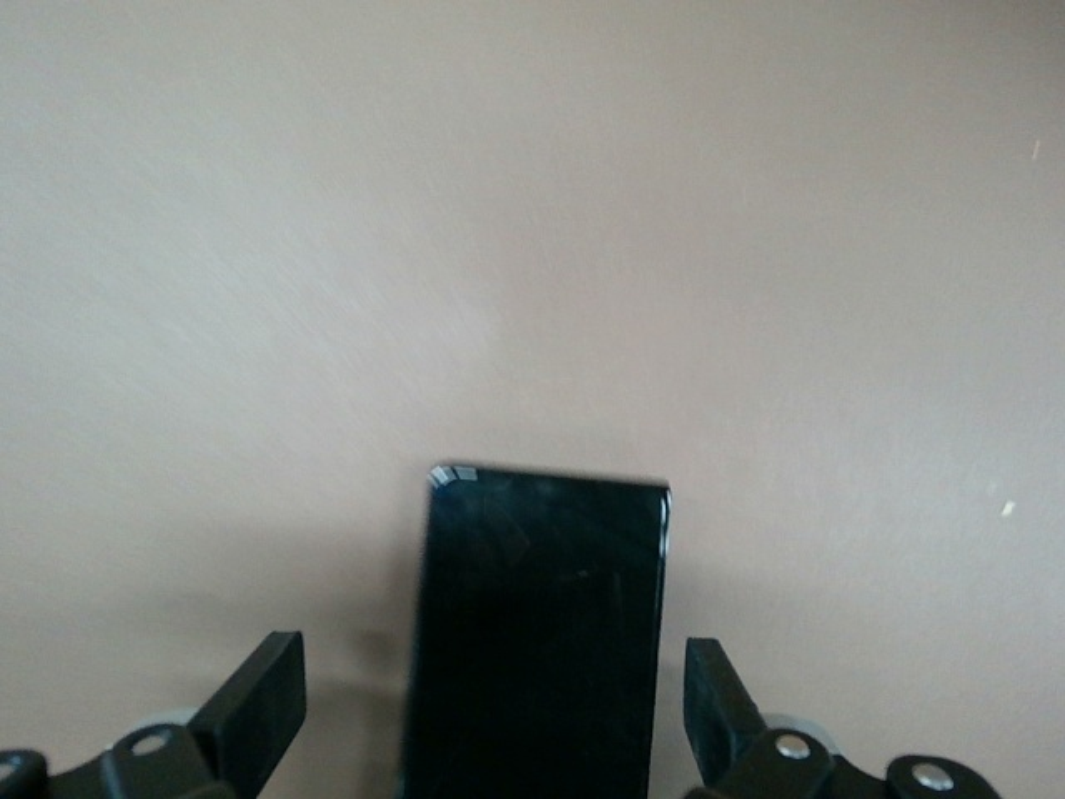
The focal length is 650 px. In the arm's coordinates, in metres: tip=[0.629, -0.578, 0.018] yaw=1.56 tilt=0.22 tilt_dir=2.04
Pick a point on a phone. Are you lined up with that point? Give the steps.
Phone: pixel (543, 635)
Where the gripper would land: (497, 650)
Offset right in the image ≈ 0.011 m
Offset up in the image ≈ 0.006 m
Image right, in the arm's axes = (cos(yaw), sin(yaw)) = (cos(1.56), sin(1.56)) = (0.011, 1.000)
Image up, in the arm's axes = (-sin(yaw), cos(yaw)) = (-1.000, 0.011)
Move = offset right × image right + offset up × image up = 0.011 × (0.011, 1.000) + 0.006 × (-1.000, 0.011) = (-0.006, 0.011) m
Target = tip + move = (0.629, -0.578) + (-0.006, 0.011) = (0.623, -0.567) m
Distance to move = √((-0.006)² + 0.011²) = 0.013 m
Lined up (within 0.02 m)? 0.013 < 0.02, so yes
